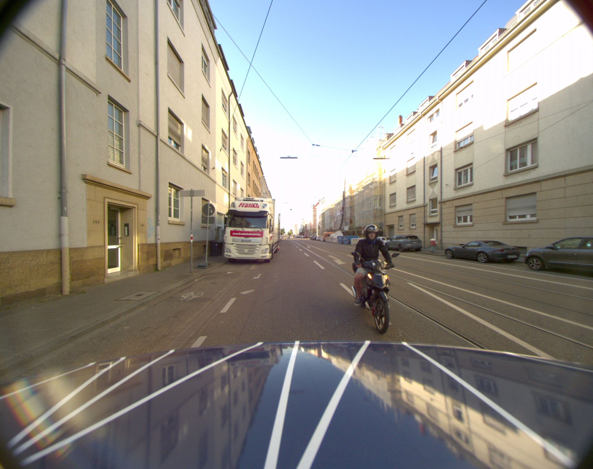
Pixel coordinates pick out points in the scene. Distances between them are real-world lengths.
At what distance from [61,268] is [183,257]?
5838 millimetres

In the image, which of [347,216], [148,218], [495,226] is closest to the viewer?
[148,218]

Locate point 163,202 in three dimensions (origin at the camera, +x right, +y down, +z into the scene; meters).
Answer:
(-5.83, -1.50, 9.08)

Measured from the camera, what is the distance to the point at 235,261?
432 inches

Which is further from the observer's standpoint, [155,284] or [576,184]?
[576,184]

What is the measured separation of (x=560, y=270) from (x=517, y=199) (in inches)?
287

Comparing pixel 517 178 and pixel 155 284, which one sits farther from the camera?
pixel 517 178

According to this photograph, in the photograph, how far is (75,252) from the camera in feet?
17.2

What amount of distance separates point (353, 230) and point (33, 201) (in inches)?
1555

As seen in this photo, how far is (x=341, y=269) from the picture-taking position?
9.91m

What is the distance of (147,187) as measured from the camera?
26.2ft

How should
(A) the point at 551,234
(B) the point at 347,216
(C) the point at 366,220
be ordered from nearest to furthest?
(A) the point at 551,234 < (C) the point at 366,220 < (B) the point at 347,216

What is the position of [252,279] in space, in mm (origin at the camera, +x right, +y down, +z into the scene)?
(-1734, 1639, 8069)

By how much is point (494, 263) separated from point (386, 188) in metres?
20.7

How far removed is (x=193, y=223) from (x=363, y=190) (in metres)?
29.0

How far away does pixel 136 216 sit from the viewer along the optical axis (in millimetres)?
7374

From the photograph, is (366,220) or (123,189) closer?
(123,189)

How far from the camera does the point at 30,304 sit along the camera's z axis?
429 cm

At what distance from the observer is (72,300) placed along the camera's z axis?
500 centimetres

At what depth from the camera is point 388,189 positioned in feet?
98.0

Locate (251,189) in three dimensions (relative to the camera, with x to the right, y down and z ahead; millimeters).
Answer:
(-7101, -7225, 31780)

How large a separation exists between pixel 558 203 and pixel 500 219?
3.10 m

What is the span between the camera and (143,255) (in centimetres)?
768
